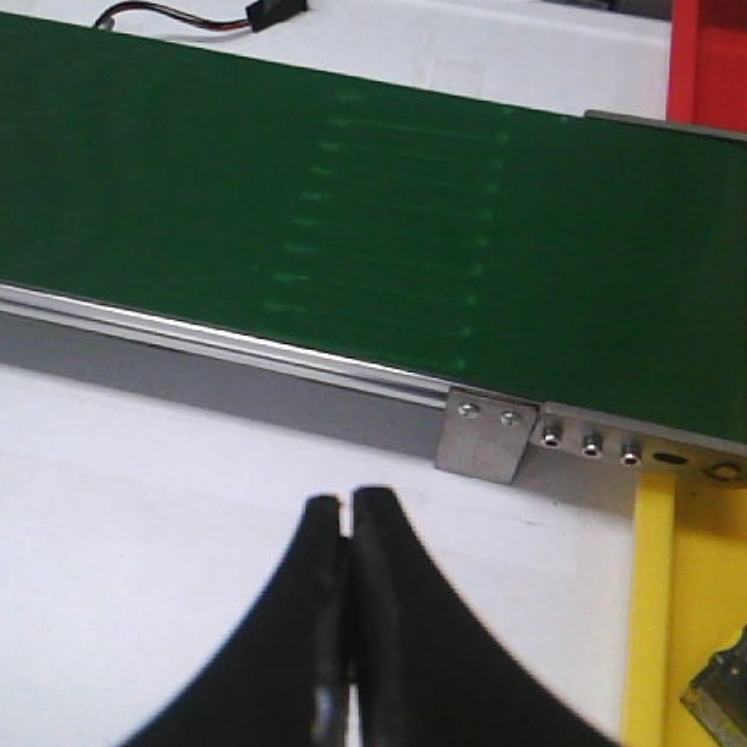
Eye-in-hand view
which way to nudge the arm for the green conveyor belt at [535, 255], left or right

Right

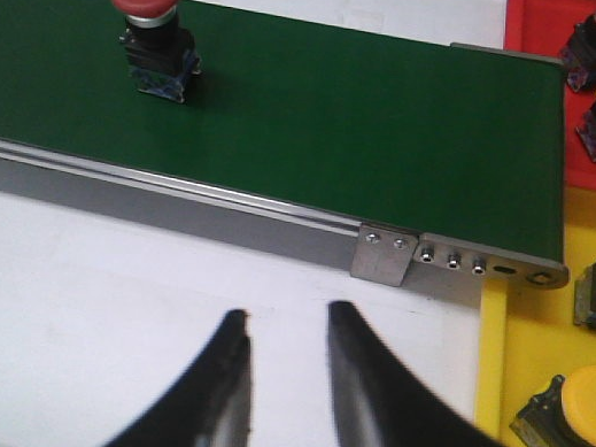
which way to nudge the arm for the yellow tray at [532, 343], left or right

Right

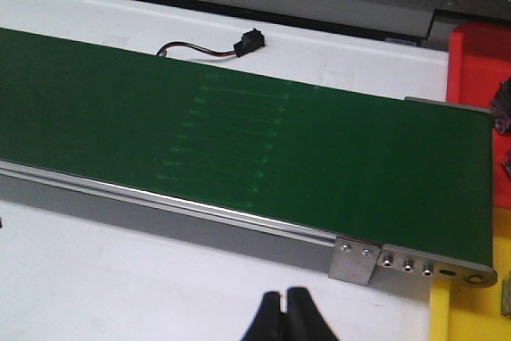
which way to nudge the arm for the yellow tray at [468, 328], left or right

Right

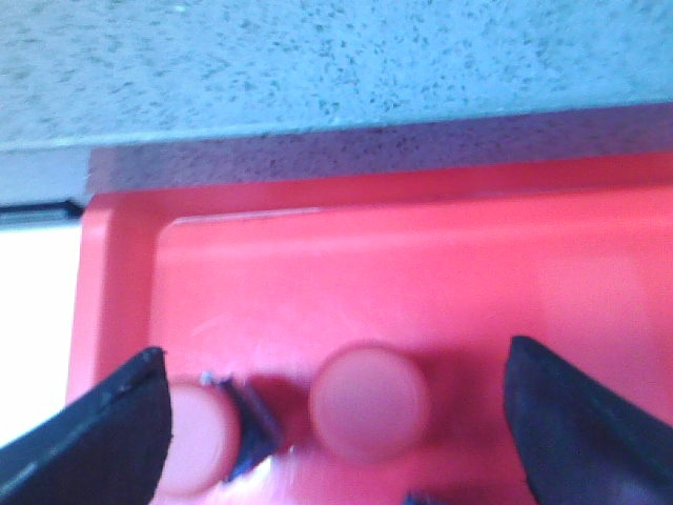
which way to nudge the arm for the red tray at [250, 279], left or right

Left

